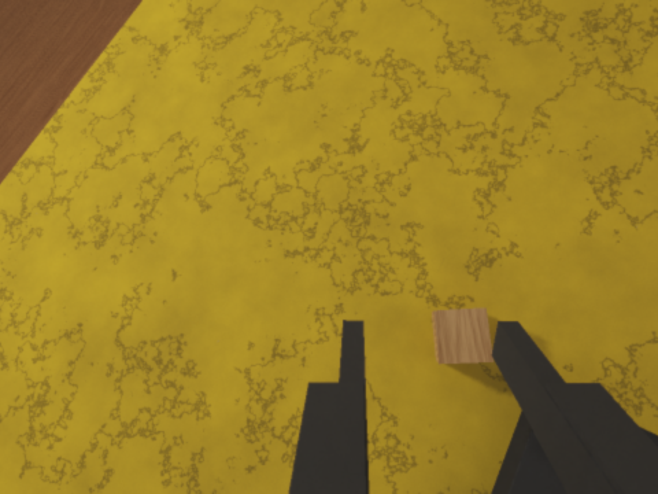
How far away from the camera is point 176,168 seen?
36.3 centimetres

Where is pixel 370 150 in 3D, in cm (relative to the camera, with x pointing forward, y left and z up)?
(31.6, -4.1, 9.0)

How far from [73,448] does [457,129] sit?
0.43 metres

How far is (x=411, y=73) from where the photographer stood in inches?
12.76

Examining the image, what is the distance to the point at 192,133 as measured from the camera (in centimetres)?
36.9

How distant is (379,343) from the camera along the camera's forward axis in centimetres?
27.4

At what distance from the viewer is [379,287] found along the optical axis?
0.933ft

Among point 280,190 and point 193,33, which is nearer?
point 280,190

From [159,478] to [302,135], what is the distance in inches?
12.49

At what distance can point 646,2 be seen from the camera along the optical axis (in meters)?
0.28

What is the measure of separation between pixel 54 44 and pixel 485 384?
75.68 inches

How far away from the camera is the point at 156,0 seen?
42.8 centimetres

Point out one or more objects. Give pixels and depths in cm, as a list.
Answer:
- cube (462,336): 22.7 cm

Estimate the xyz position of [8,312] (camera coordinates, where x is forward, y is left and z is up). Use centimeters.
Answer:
(36.9, 30.7, -6.3)

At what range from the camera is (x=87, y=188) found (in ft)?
1.26

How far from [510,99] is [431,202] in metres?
0.12

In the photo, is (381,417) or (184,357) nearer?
(381,417)

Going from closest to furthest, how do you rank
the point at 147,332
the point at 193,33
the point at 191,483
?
the point at 191,483 < the point at 147,332 < the point at 193,33
